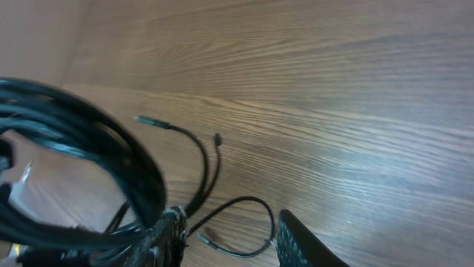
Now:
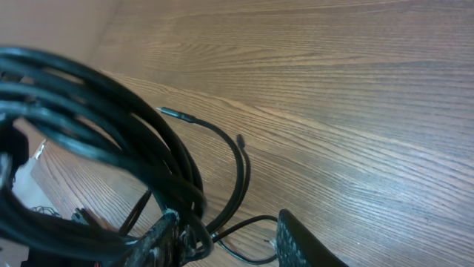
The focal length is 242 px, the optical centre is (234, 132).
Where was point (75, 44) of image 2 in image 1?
[48, 60]
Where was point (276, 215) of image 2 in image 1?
[267, 206]
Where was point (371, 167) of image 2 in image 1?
[353, 146]
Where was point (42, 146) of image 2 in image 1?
[28, 169]
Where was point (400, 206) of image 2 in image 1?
[384, 180]
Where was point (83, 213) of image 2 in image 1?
[77, 230]
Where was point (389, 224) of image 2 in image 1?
[376, 199]
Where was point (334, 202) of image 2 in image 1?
[321, 185]
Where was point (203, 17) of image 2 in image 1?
[174, 18]
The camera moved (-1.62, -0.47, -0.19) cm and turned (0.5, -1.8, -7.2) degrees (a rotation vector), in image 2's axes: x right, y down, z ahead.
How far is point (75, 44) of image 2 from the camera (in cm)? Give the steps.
In image 1: (48, 60)
Lens distortion: small
Without the rotation = (48, 60) rotated by (-0.5, 1.8, 7.2) degrees = (70, 42)
Parallax in x = 70 - 75 = -5 px, too small to triangulate
Depth by eye ≈ 84.5 cm
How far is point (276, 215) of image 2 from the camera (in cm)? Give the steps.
In image 1: (267, 206)
Lens distortion: small
Without the rotation = (267, 206) rotated by (-0.5, 1.8, 7.2) degrees = (265, 213)
Parallax in x = 265 - 276 = -11 px
Pixels from centre = 265 - 234 = 31 px
Depth = (focal length × move right - pixels from centre × move ahead) / parallax = (242 × (-1.62) - 31 × (-0.19)) / (-11) = (-392.04 - (-5.89)) / (-11) = -386.15 / (-11) = 35.1 cm
